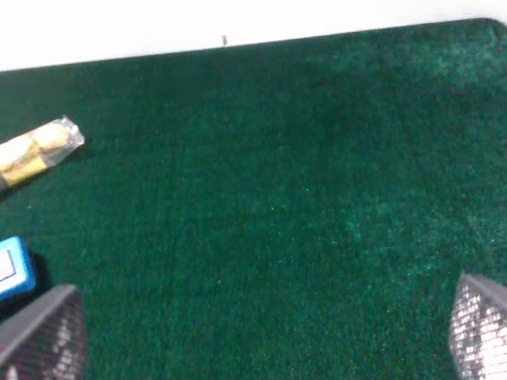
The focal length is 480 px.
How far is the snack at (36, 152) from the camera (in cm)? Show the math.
Physical size ~ 4.8 cm
Endpoints: (26, 132), (45, 170)
Size in the image = sqrt((45 - 26)**2 + (170 - 132)**2) = 42 px
Distance = focal length * physical size / size in the image = 480 * 4.8 / 42 = 54.9 cm
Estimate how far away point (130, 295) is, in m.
0.428
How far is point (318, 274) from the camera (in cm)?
42.6
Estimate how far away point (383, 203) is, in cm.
47.1
